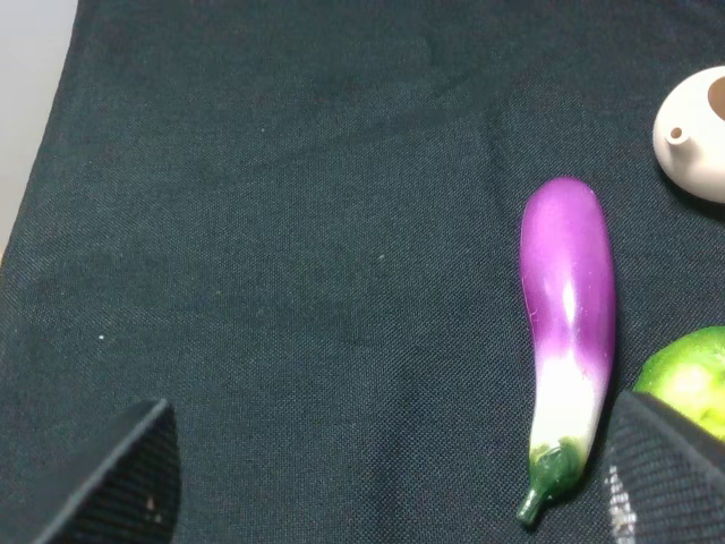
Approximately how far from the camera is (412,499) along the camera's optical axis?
346 millimetres

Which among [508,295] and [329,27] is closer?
[508,295]

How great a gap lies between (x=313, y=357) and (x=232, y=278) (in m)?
0.07

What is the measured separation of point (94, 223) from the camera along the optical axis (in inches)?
17.32

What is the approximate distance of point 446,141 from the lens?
0.47m

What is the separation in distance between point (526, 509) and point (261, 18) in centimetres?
40.5

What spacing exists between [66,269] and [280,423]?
0.17 meters

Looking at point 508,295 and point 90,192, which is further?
point 90,192

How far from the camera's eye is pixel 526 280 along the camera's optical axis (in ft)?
1.26

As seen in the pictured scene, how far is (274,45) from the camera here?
1.719ft

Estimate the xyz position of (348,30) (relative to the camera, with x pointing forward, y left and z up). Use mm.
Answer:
(531, 10, 183)

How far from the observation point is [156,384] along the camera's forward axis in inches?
15.01

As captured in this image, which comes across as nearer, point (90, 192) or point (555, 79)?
point (90, 192)

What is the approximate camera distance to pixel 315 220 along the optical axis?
43.8 cm

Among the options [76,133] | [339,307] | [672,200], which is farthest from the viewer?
[76,133]

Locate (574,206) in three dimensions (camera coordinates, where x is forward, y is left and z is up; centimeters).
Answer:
(39.0, -12.0, 3.5)

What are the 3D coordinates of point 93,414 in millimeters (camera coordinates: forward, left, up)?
(373, 144, -78)

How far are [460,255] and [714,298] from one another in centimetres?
14.6

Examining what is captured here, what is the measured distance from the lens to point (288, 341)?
393mm

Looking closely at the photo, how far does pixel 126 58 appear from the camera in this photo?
52.0 centimetres

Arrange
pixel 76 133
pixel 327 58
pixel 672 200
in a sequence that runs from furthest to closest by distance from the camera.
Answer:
pixel 327 58
pixel 76 133
pixel 672 200

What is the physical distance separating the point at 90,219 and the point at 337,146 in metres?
0.17

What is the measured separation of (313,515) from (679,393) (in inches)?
7.24
